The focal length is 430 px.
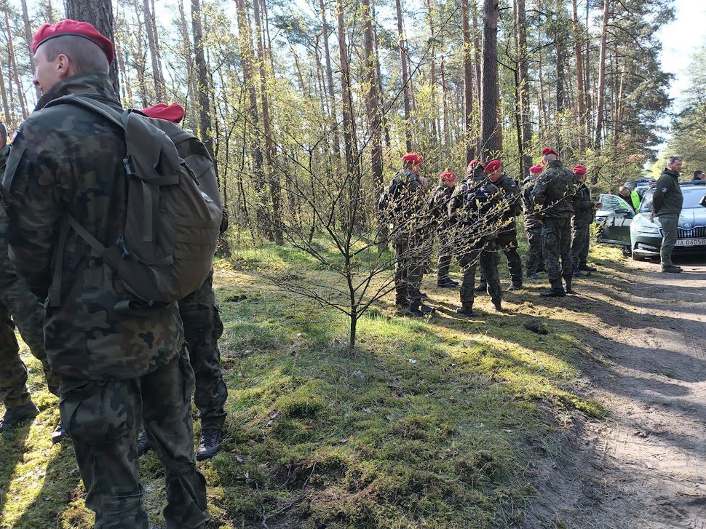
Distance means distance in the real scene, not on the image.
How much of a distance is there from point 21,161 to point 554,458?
3.56 metres

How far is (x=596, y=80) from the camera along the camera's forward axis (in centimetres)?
2677

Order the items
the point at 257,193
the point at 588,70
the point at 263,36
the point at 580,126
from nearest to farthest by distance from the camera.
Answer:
the point at 257,193, the point at 580,126, the point at 263,36, the point at 588,70

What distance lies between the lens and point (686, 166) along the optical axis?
32.9 meters

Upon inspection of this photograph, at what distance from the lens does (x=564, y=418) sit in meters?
3.63

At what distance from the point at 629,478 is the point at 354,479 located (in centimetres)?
193

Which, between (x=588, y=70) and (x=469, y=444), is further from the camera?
(x=588, y=70)

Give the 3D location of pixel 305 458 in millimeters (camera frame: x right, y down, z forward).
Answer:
(-332, 1351, 2979)

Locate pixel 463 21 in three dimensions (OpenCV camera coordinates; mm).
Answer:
(3808, -8348, 14703)

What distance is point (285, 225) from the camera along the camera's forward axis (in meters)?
4.86

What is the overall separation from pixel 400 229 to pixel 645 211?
29.4 feet

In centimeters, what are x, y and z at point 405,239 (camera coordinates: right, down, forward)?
(69, -33, 569)

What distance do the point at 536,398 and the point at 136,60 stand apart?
11.2 metres

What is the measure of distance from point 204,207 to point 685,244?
37.2 ft

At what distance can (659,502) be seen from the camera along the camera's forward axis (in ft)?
8.93

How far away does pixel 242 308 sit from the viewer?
647cm

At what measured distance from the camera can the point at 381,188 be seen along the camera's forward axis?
4914mm

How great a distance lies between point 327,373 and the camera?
13.9 feet

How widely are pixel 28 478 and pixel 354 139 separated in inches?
148

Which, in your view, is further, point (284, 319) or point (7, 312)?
point (284, 319)

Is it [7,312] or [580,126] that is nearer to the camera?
[7,312]

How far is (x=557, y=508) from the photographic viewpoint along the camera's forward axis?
2.64m

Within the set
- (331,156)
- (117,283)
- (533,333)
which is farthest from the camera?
(533,333)
